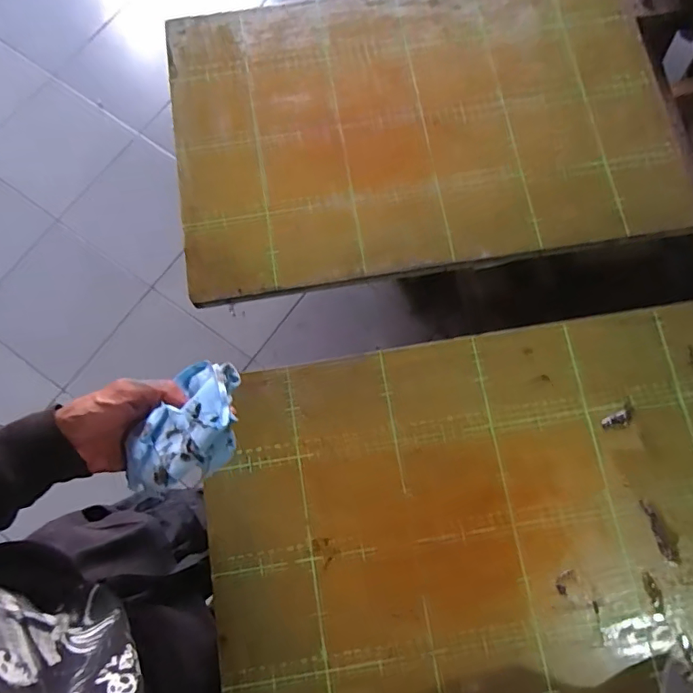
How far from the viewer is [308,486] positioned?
1.599 ft

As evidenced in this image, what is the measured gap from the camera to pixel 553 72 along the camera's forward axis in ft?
2.01

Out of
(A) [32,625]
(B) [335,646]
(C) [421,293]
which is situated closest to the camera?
(A) [32,625]

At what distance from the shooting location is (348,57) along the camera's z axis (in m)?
0.63

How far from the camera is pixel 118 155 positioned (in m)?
1.65

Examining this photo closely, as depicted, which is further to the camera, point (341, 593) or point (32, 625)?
point (341, 593)

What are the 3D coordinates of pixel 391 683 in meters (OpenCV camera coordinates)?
(0.042, 0.311, 0.437)

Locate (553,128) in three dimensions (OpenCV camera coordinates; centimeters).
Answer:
(24.7, -25.8, 60.0)

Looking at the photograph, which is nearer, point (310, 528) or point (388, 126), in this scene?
point (310, 528)

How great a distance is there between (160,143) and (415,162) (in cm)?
133.3

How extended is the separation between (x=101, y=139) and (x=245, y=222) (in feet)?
4.46

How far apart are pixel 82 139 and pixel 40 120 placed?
0.13 m

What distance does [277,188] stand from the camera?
1.917 ft

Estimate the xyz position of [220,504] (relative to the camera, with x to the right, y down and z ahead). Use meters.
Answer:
(-0.124, 0.156, 0.482)

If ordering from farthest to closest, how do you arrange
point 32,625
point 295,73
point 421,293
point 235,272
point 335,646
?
point 421,293 → point 295,73 → point 235,272 → point 335,646 → point 32,625

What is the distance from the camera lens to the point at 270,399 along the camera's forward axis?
1.671 ft

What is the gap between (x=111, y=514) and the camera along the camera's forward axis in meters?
0.55

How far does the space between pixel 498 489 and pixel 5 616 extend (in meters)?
0.41

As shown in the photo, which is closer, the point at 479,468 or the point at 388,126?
the point at 479,468

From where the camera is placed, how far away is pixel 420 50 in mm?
627

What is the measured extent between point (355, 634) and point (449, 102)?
0.59m

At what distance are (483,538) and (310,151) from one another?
1.553 ft

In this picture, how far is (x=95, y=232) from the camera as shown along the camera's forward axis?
5.325 feet
